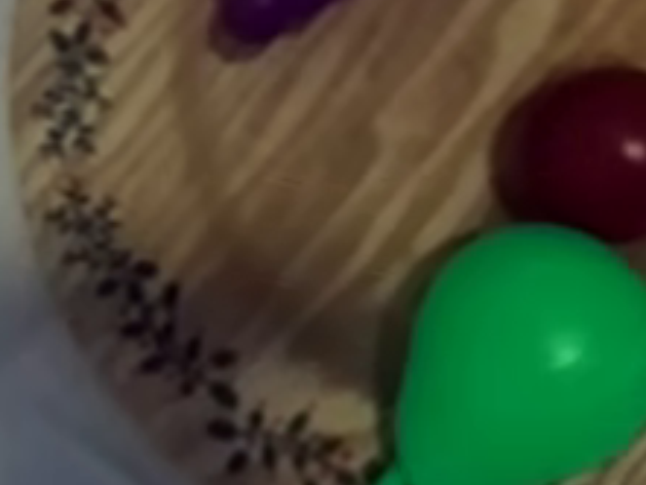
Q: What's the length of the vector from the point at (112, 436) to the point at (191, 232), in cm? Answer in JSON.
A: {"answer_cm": 6.9}
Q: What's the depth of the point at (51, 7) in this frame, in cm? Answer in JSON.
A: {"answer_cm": 33.8}
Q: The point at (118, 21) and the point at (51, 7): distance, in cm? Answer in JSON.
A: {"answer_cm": 2.2}
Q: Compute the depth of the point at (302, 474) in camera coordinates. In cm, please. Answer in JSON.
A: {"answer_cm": 33.6}
